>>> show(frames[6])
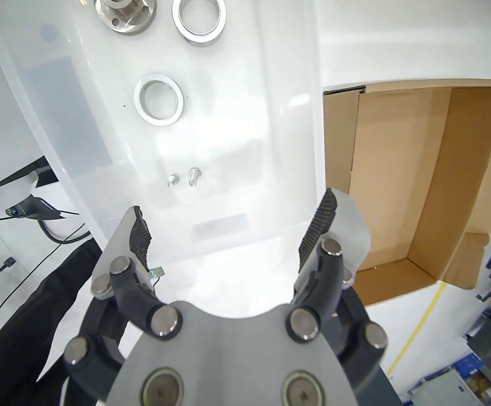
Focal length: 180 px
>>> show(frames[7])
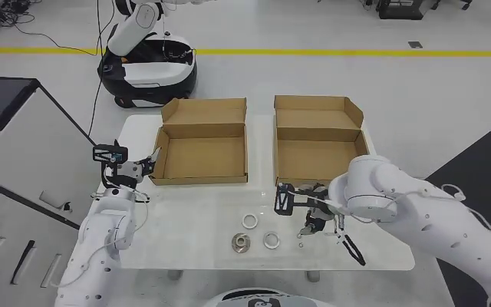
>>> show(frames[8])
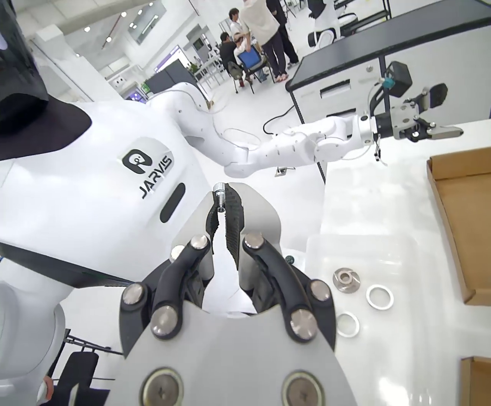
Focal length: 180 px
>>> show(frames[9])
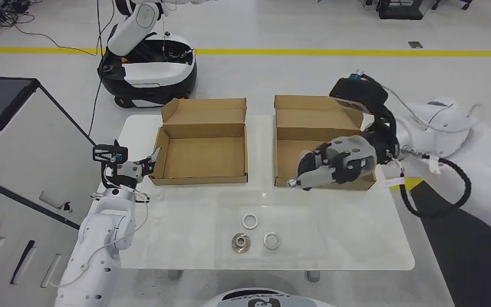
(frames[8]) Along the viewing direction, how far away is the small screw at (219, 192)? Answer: about 12.8cm
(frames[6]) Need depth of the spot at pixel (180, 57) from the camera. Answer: about 18.2cm
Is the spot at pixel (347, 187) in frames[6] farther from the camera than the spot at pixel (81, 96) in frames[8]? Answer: no
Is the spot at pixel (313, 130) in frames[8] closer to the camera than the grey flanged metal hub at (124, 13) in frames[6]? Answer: no
